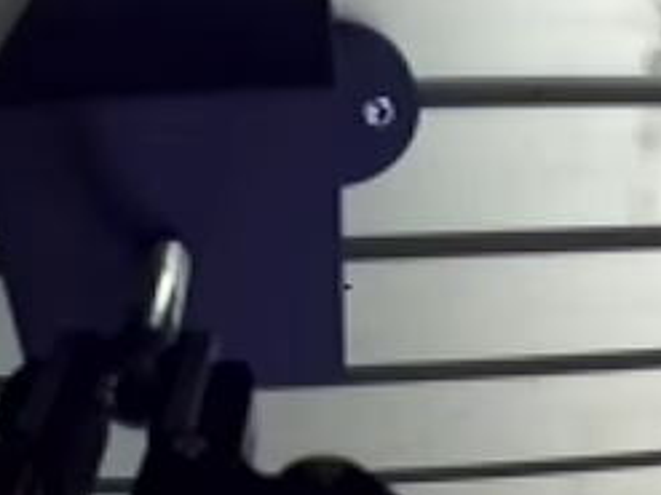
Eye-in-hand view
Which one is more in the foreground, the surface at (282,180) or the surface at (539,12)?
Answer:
The surface at (282,180) is closest.
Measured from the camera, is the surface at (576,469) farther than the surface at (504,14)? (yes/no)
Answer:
Yes
